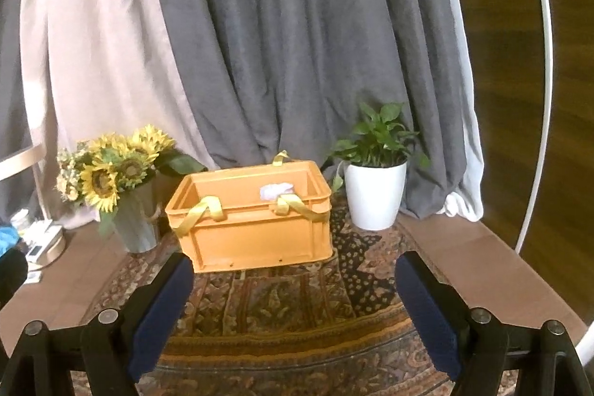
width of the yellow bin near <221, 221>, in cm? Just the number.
28.6
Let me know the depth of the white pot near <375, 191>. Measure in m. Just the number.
0.595
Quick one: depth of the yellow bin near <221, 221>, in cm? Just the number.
49.5
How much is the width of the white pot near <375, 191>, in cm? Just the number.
12.3
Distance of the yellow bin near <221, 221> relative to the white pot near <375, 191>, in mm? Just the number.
313
